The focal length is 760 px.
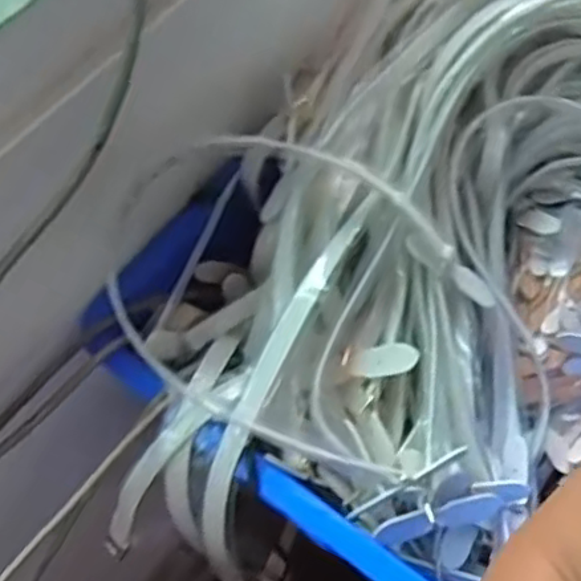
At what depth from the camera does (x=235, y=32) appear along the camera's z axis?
74.4 centimetres

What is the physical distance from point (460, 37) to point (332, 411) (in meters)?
0.297

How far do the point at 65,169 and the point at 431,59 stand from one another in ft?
0.916

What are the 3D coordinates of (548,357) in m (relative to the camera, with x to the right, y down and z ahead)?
(0.213, 0.055, 0.608)

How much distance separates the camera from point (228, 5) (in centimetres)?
72.8

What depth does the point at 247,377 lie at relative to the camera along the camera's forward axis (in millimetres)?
522

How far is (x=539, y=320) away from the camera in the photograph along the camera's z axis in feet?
2.058

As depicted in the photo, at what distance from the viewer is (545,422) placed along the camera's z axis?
58.2 cm

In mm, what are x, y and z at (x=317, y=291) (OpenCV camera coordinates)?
(19, 0, 506)

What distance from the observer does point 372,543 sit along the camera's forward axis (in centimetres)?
46.5

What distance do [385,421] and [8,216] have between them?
288mm

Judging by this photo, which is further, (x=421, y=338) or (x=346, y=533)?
(x=421, y=338)

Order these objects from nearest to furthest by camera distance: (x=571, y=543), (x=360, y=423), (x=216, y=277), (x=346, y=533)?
(x=571, y=543)
(x=346, y=533)
(x=360, y=423)
(x=216, y=277)

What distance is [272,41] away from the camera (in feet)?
2.461

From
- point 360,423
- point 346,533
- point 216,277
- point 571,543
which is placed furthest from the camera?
point 216,277

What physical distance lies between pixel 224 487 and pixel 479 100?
36.0 centimetres

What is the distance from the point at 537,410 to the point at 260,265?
25.1 cm

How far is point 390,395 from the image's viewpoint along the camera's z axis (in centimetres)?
56.1

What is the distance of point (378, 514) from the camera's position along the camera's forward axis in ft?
1.711

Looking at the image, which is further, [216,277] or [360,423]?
[216,277]

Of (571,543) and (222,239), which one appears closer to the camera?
(571,543)

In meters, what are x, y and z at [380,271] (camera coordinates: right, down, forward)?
(0.064, -0.014, 0.538)

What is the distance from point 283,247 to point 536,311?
24.3 centimetres
